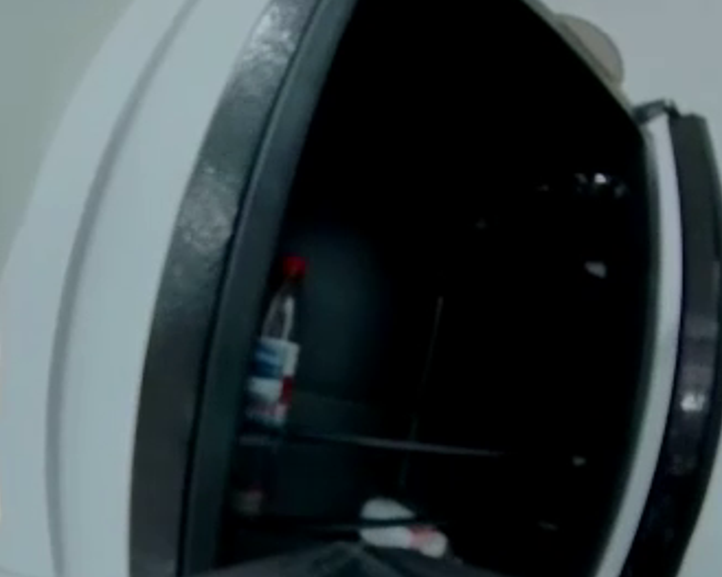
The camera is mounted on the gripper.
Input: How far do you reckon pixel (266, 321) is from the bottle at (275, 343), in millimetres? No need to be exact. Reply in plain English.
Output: About 30 millimeters, straight-line.
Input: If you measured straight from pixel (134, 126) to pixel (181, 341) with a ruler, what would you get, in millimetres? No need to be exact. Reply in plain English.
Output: Around 547 millimeters, point to point.
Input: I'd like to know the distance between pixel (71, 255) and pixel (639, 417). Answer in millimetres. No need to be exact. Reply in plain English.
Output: approx 685 millimeters
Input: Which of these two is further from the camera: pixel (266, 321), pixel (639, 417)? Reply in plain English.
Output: Pixel (266, 321), I'd say.
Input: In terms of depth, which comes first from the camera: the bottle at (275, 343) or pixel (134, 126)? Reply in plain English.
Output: The bottle at (275, 343).
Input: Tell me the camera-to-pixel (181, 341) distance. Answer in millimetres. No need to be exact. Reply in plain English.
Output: It's about 92 millimeters away.
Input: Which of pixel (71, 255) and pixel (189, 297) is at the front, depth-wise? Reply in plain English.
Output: Closer: pixel (189, 297)
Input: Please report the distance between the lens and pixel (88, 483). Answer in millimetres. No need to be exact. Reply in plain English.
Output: Approximately 333 millimeters.
